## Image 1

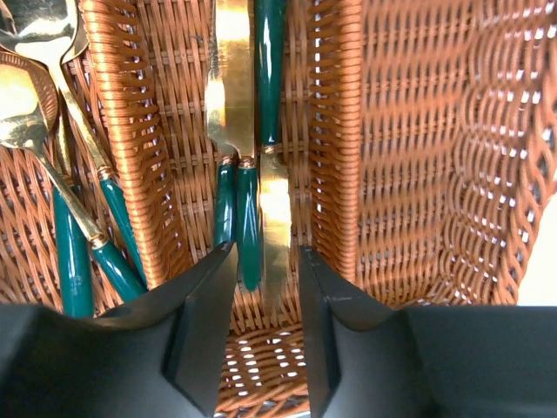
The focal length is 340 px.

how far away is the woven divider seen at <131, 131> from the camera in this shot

124 mm

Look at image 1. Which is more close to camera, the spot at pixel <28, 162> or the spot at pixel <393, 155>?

the spot at pixel <28, 162>

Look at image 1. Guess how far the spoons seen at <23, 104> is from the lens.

148 mm

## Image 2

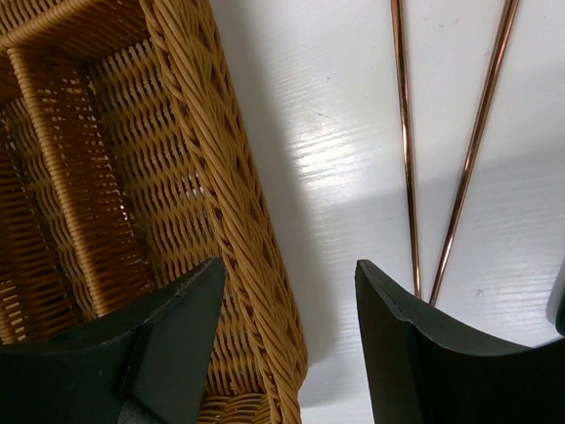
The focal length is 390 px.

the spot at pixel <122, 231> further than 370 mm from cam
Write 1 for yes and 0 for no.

0

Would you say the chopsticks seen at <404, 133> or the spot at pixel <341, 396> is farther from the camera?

the spot at pixel <341, 396>

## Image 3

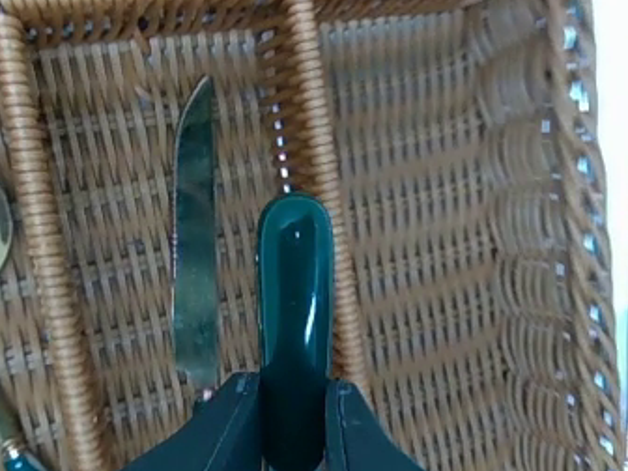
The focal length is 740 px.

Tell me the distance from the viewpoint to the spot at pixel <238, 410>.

119 mm

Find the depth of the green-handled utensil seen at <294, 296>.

133 mm

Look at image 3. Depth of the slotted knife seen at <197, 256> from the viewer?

265 mm

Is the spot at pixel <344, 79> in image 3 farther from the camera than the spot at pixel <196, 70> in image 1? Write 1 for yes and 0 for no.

1

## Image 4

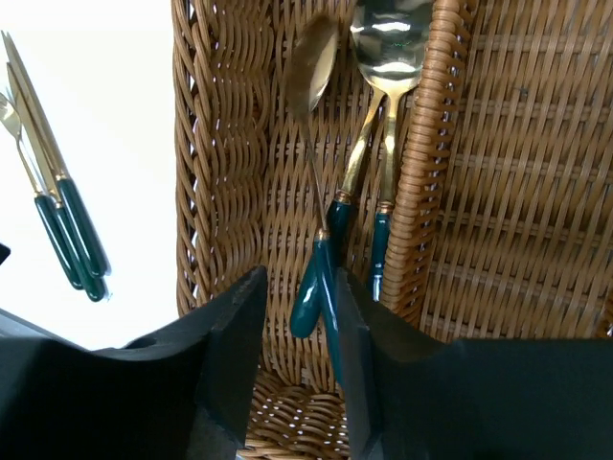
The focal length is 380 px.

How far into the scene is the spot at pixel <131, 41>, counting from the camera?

233 mm

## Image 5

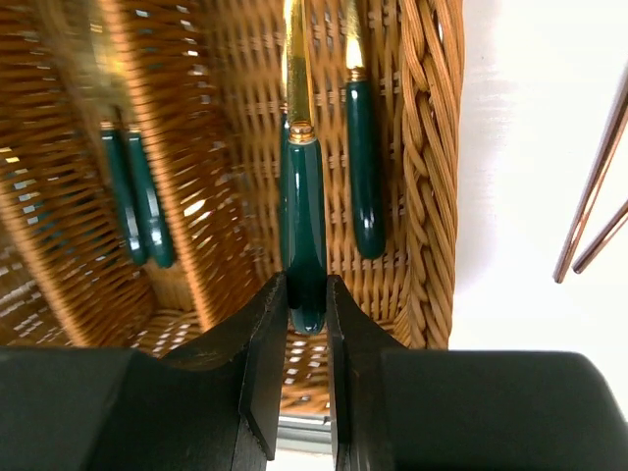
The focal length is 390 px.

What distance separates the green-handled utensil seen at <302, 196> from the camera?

123 mm

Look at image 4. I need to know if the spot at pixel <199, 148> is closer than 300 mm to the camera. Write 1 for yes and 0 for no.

1

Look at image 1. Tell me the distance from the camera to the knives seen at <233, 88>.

162 mm

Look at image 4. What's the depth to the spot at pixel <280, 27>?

186 mm

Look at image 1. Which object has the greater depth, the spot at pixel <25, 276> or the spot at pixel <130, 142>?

the spot at pixel <25, 276>

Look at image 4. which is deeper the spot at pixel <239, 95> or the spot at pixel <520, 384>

the spot at pixel <239, 95>

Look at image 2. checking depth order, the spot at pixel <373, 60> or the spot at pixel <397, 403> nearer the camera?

the spot at pixel <397, 403>

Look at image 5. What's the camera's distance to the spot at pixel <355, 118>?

160 mm

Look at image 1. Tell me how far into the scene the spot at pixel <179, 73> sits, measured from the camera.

163 mm

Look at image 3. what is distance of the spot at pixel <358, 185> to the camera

290 mm

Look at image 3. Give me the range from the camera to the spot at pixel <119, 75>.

256 mm

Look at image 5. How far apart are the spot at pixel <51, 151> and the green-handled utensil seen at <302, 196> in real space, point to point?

148 mm

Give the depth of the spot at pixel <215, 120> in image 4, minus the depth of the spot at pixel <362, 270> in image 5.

-40 mm

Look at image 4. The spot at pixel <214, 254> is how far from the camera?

188 mm

